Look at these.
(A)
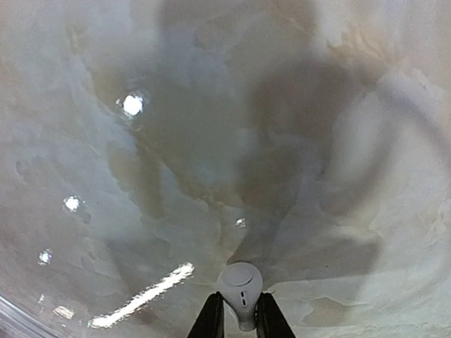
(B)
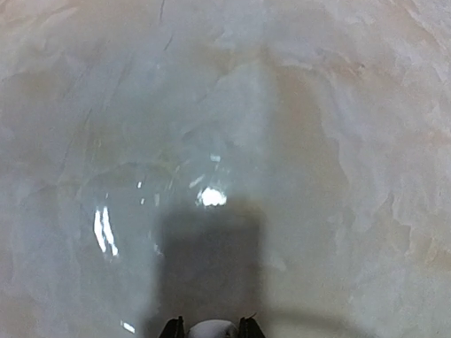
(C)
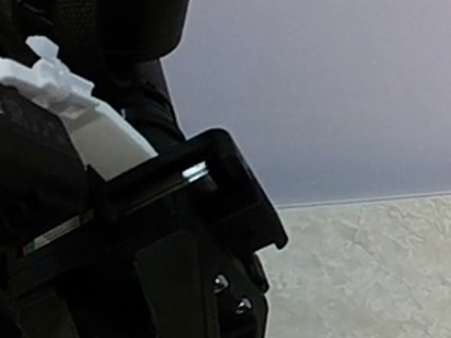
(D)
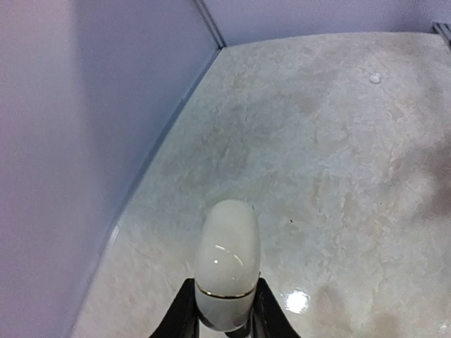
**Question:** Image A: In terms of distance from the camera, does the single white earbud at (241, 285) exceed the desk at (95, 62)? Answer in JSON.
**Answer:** {"result": true}

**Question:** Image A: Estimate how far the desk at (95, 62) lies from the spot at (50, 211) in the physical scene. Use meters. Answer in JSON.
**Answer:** {"result_m": 0.065}

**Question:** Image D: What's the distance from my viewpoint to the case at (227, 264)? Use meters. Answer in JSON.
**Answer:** {"result_m": 0.073}

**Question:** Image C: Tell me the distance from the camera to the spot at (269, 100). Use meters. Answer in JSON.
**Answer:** {"result_m": 0.685}

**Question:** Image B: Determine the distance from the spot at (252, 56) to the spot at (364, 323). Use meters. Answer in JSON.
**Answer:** {"result_m": 0.114}

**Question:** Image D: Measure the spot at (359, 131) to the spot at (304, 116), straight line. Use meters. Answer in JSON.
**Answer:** {"result_m": 0.112}

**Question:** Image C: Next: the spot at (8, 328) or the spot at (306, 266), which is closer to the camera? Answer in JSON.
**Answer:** {"result": "spot at (8, 328)"}

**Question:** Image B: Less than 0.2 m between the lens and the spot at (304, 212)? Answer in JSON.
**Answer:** {"result": true}

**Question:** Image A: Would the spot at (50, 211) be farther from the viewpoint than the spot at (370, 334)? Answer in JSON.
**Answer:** {"result": false}

